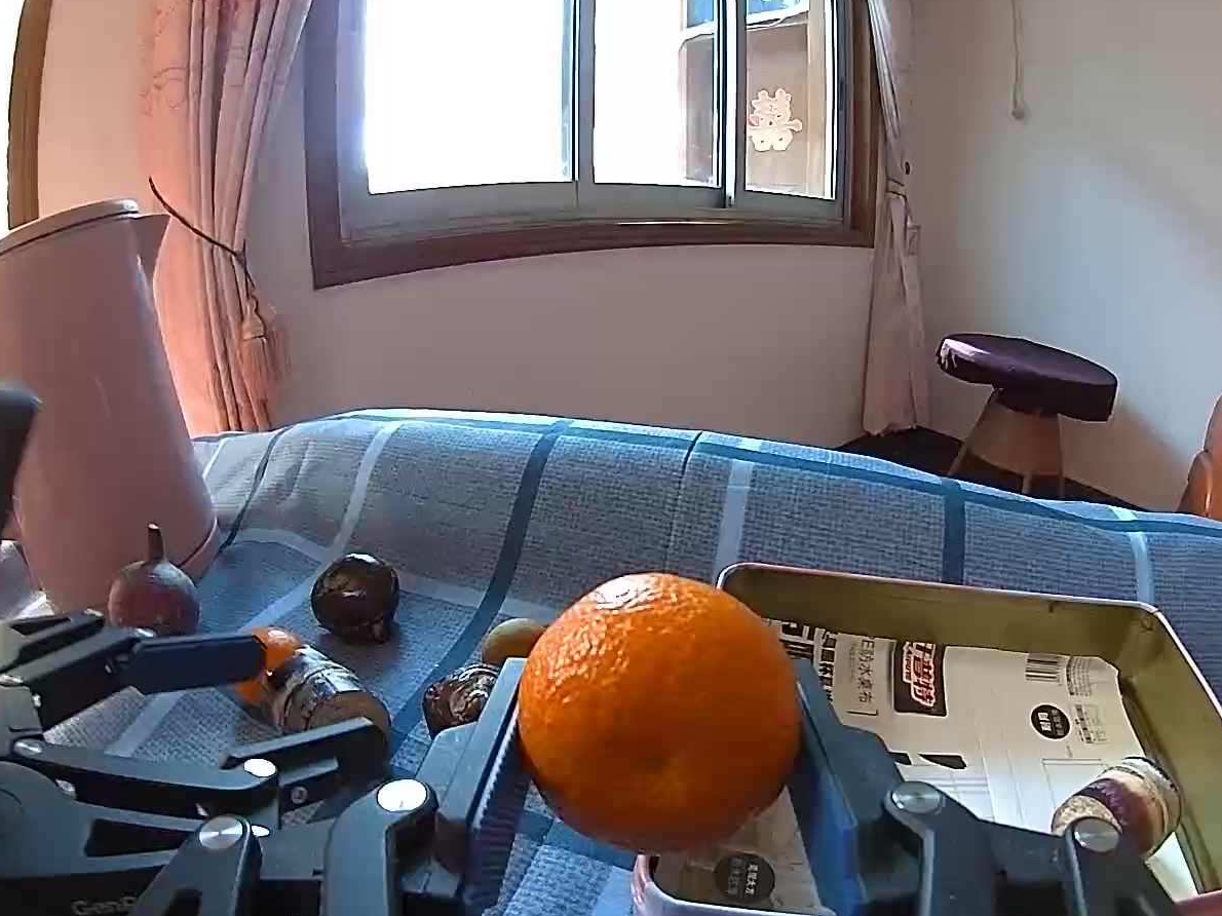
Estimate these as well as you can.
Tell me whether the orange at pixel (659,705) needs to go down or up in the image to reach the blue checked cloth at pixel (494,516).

up

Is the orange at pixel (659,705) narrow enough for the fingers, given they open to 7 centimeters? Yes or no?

yes

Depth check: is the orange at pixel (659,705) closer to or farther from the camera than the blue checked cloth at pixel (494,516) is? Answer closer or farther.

closer

